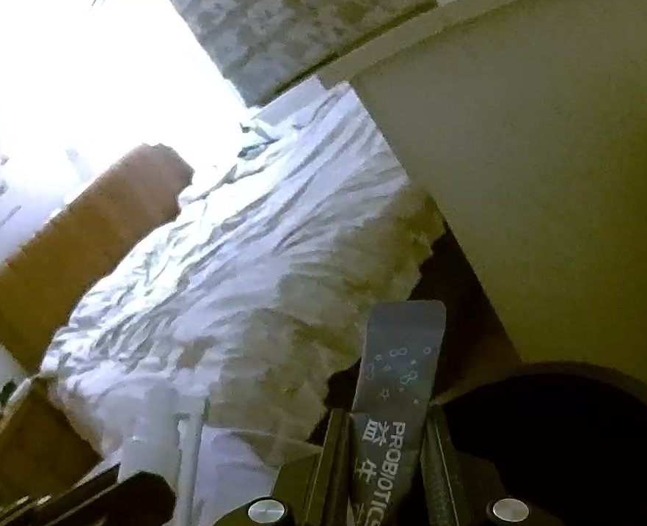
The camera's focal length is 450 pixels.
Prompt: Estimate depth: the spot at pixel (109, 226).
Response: About 2538 mm.

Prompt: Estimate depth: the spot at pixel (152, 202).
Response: About 2736 mm.

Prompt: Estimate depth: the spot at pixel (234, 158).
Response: About 2502 mm.

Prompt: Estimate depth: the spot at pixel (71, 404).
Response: About 1543 mm.

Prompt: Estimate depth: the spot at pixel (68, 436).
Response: About 1881 mm.

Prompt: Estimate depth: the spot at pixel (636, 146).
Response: About 371 mm.

